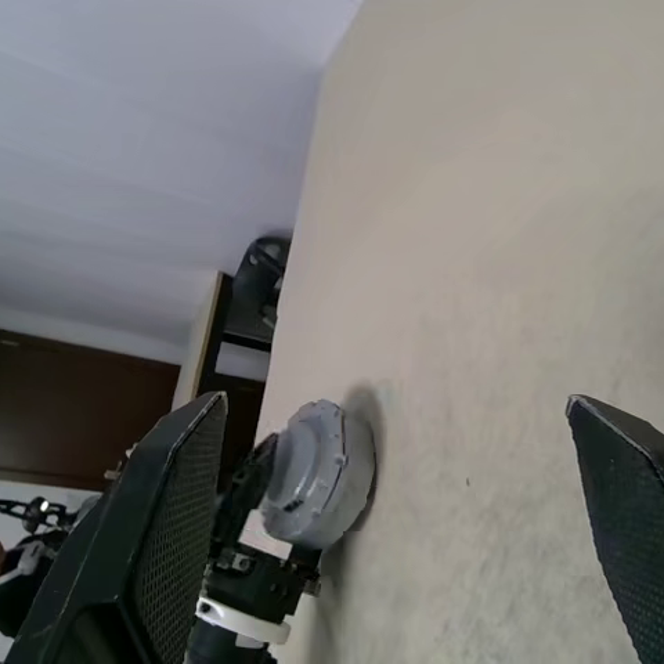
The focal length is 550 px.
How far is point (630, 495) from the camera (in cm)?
8.1
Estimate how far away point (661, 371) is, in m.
0.155
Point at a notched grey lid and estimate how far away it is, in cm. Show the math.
Position in the image: (313, 469)
Edges: (304, 544), (338, 405)
Size in the image = sqrt((338 - 304)^2 + (544 - 405)^2) = 143 px
True size ≈ 8.1 cm
Distance from the camera = focal length * true size / size in the image = 550 * 8.1 / 143 = 31.2 cm
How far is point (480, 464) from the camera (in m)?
0.227
